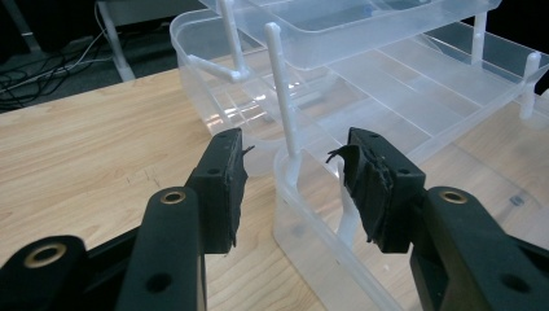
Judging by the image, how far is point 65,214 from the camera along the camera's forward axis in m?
0.29

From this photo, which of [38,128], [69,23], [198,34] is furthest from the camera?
[69,23]

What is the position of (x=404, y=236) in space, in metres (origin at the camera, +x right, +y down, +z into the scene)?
(0.039, 0.024, 0.083)

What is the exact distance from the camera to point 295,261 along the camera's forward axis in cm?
26.1

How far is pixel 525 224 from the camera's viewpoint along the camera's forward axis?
12.61 inches

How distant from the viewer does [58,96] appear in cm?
142.0

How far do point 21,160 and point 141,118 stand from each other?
14.3 centimetres

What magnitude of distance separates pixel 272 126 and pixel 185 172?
0.452ft

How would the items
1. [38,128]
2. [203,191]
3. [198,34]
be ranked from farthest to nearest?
[38,128] > [198,34] > [203,191]

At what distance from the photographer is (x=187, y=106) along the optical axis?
421 mm

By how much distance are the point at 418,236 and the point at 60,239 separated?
0.09m

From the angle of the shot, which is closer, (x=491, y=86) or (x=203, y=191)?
(x=203, y=191)

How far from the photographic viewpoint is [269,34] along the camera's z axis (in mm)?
174

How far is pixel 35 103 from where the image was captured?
1.37 metres

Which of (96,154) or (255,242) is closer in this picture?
(255,242)

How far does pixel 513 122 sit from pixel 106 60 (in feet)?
6.31

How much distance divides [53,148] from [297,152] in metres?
0.32

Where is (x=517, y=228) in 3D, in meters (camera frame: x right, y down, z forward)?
(0.275, 0.083, 0.316)

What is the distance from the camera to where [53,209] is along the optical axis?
0.29 metres

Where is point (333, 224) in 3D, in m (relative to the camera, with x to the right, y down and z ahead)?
(0.063, 0.074, 0.300)

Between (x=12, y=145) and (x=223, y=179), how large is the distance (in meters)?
0.41

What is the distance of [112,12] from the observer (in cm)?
141.2
